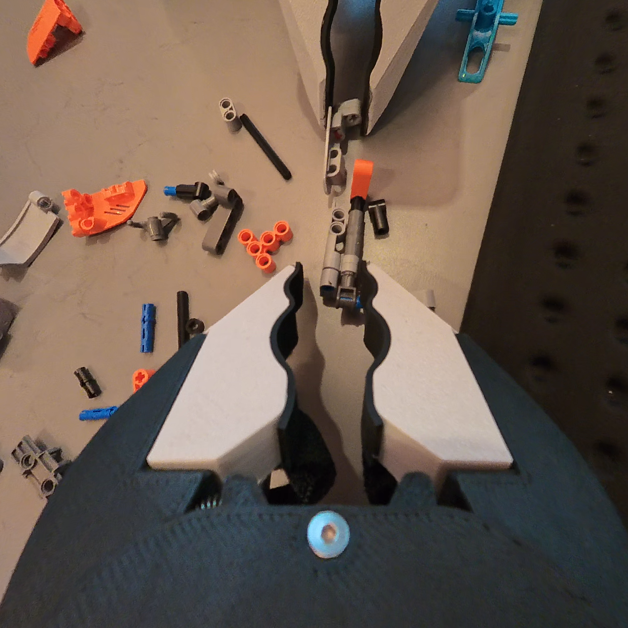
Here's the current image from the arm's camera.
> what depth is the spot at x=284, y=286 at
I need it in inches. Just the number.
4.5
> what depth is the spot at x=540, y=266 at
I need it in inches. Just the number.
4.8
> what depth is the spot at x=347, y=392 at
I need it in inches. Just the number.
5.8
